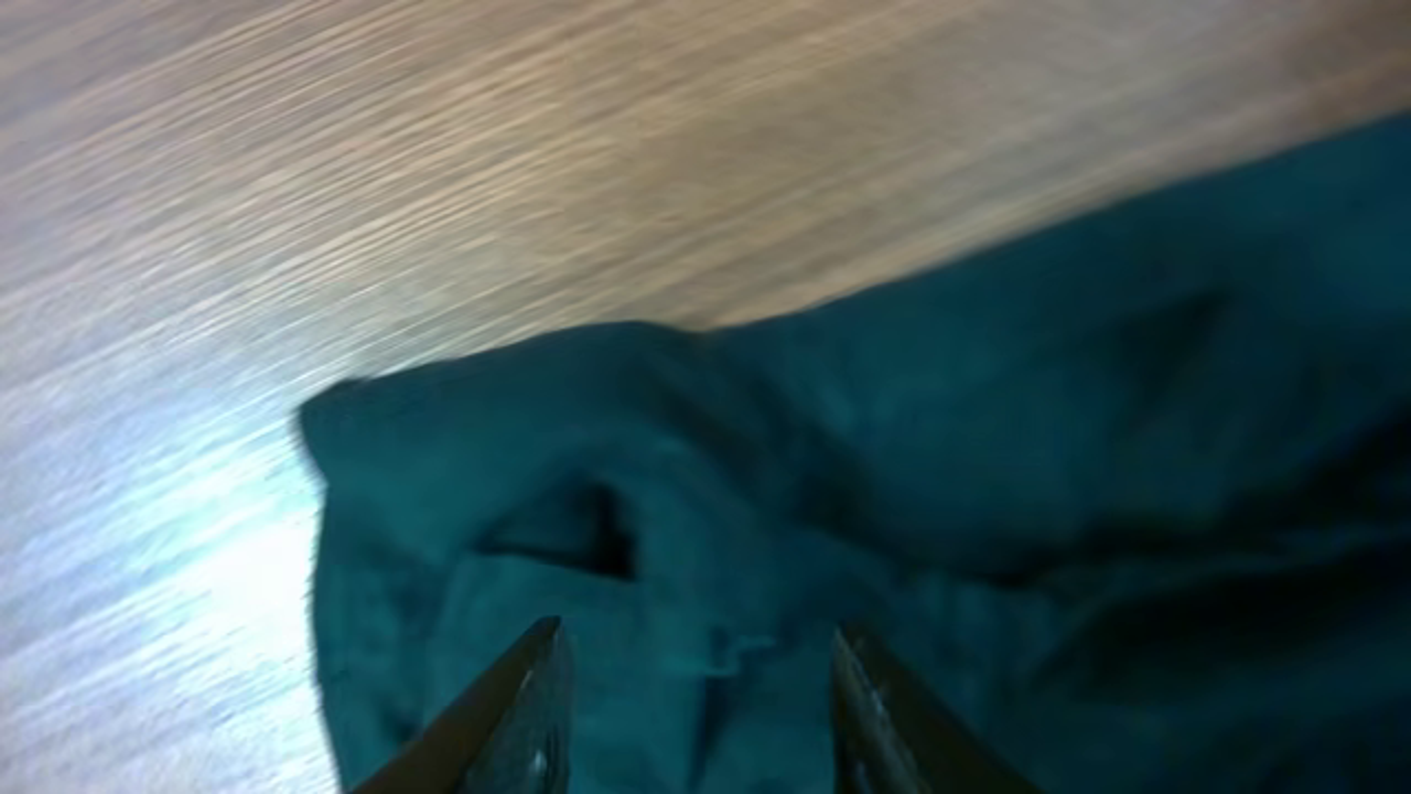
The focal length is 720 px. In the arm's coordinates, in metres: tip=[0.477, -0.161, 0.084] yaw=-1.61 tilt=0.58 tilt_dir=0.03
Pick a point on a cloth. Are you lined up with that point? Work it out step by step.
Cloth: at (1046, 459)
Going straight down, the gripper lands at: (718, 571)
Error right in the image ≈ 0.087 m
Error up in the image ≈ 0.029 m
Image right, in the arm's axes = (cos(yaw), sin(yaw)) = (cos(-1.61), sin(-1.61)) = (-0.039, -0.999)
Image up, in the arm's axes = (-sin(yaw), cos(yaw)) = (0.999, -0.039)
Move = error right * image right + error up * image up = 0.087 * (-0.039, -0.999) + 0.029 * (0.999, -0.039) = (0.026, -0.088) m
New position = tip + move = (0.477, -0.161) + (0.026, -0.088) = (0.503, -0.249) m
Distance to move = sqrt(0.026^2 + (-0.088)^2) = 0.092 m
Lined up (within 0.02 m)? 0.092 >= 0.02, so no
